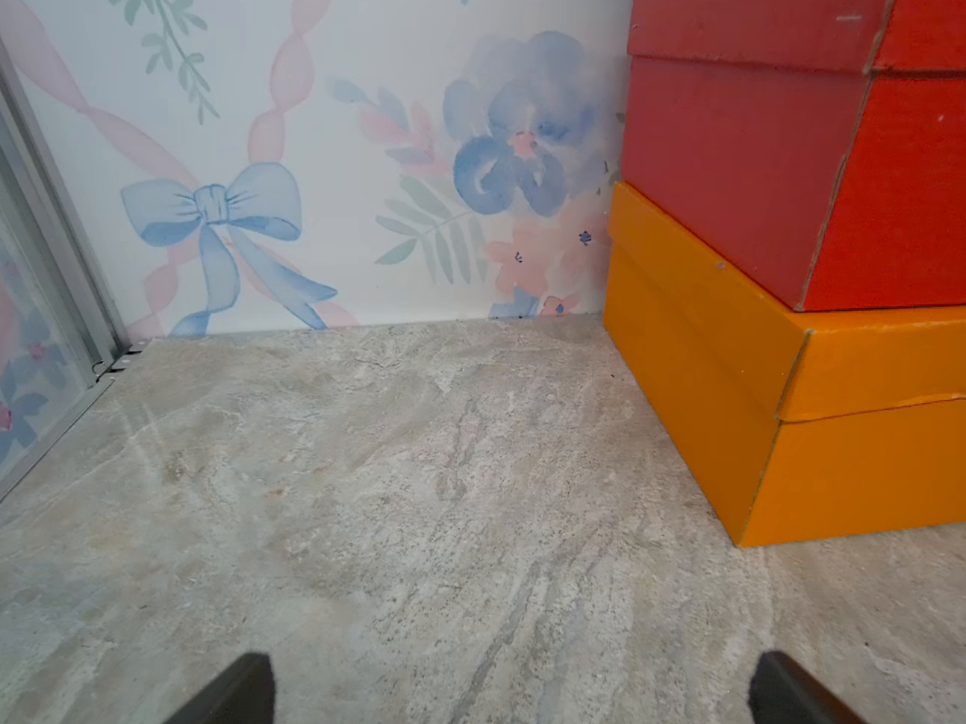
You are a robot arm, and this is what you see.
Operator: How far across, left or right, is the bottom orange shoebox @ (862, 420) from the jaws? Give it in inches. Answer in JSON. Positive means right.
Robot: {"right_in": 5.9}
Operator: Can you tell how far the bottom orange shoebox @ (862, 420) is from the camera? Give it in inches. Answer in JSON.
Robot: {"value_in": 8.5}
